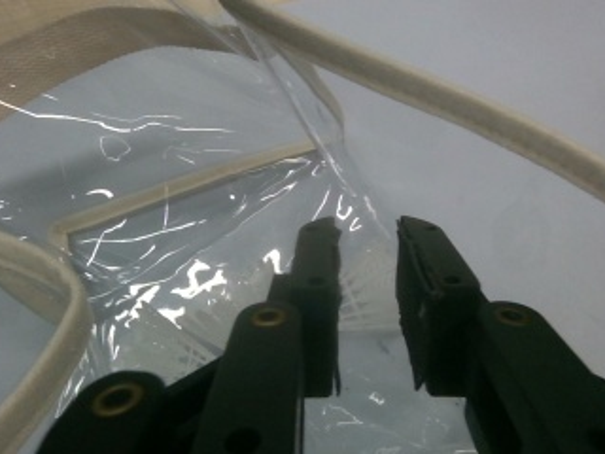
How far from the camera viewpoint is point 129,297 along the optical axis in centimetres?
26.3

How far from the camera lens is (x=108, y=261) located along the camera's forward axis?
0.877 ft

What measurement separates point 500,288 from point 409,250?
0.848 ft

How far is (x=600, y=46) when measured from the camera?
41.6 cm

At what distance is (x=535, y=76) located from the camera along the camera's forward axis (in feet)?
1.26

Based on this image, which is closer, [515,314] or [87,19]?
[515,314]

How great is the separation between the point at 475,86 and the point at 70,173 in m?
0.34

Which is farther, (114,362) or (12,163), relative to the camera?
(12,163)

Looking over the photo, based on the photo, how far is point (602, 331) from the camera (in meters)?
0.32

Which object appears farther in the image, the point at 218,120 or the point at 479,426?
the point at 218,120

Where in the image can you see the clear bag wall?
[163, 246]

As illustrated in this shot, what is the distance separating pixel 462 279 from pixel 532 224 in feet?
1.00

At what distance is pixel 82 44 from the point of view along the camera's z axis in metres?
0.20

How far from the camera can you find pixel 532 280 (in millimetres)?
317

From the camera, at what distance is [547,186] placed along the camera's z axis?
13.70 inches

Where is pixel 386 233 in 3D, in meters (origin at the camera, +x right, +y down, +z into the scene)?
(0.064, 0.005, 0.306)

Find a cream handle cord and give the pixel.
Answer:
(494, 122)

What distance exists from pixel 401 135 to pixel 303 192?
0.10 metres

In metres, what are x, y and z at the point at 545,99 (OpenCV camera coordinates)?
(0.233, -0.123, 0.378)
